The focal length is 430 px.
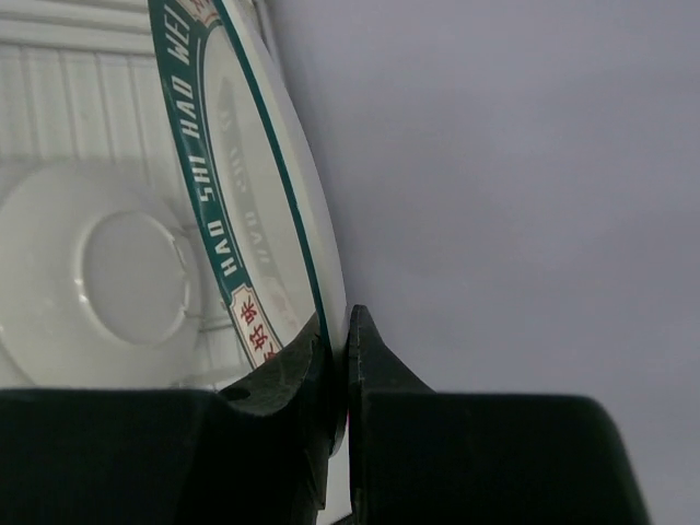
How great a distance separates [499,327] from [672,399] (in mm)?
128

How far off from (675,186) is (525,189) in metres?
0.095

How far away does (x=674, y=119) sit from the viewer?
0.220 m

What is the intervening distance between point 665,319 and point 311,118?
1.515 ft

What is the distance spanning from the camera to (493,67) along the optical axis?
309mm

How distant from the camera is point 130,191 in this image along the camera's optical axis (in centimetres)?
36.1

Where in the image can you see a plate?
[235, 197]

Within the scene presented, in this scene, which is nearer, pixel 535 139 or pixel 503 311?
pixel 535 139

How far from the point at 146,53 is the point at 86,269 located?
0.297m

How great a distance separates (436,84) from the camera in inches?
14.21

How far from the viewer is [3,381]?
261mm

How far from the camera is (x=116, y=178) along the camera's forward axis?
14.06 inches

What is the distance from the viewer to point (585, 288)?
0.281 m

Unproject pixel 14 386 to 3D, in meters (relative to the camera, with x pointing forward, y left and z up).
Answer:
(0.264, 0.214, -0.078)

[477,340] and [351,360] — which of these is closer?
[351,360]

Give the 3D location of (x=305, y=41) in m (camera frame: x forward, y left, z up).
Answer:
(0.545, 0.068, 0.280)

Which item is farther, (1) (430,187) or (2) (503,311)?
(1) (430,187)

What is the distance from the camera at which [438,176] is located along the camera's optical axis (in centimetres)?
38.2
